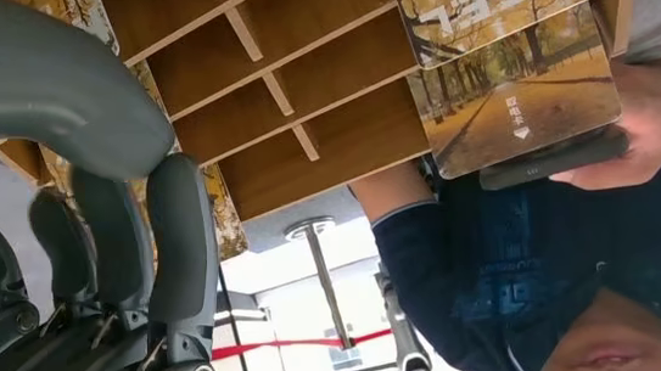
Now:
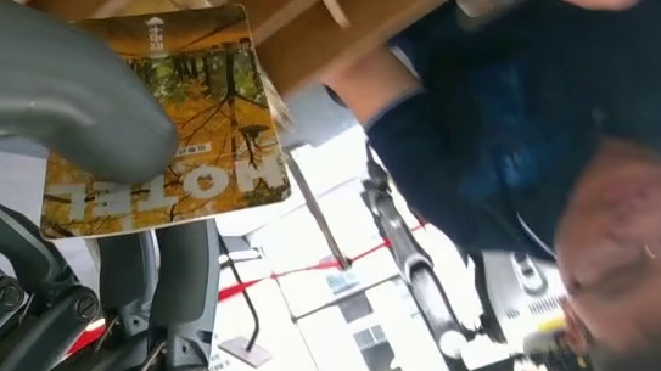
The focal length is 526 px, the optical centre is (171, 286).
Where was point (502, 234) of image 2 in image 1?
[490, 361]
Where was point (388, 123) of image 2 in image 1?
[395, 227]
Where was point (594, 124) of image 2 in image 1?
[595, 274]
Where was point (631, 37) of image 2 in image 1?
[641, 196]
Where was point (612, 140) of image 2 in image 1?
[612, 294]
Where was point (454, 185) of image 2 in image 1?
[449, 304]
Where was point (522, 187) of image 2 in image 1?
[516, 321]
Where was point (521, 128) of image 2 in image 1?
[524, 261]
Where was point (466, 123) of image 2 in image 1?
[471, 245]
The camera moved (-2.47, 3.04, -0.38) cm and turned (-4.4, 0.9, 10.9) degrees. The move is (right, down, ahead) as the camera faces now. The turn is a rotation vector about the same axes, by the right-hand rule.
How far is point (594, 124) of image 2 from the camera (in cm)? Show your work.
Same point in image 1: (595, 274)
Lens distortion: small
Without the rotation = (595, 274) rotated by (4.4, -0.9, -10.9) degrees = (572, 155)
Disparity in y = 155 − 124 = 31 px
Pixels from centre = 155 − 286 = -131 px
Depth = (focal length × move down − pixels from centre × move ahead) / disparity = (526 × 3.04 − (-131) × (-0.38)) / 31 = (1599.04 − 49.78) / 31 = 1549.26 / 31 = 50.0 cm
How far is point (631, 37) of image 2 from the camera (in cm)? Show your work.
Same point in image 1: (641, 196)
Lens distortion: small
Without the rotation = (641, 196) rotated by (4.4, -0.9, -10.9) degrees = (607, 68)
Disparity in y = 68 − 37 = 31 px
Pixels from centre = 68 − 286 = -218 px
Depth = (focal length × move down − pixels from centre × move ahead) / disparity = (526 × 3.04 − (-218) × (-0.38)) / 31 = (1599.04 − 82.84) / 31 = 1516.2 / 31 = 48.9 cm
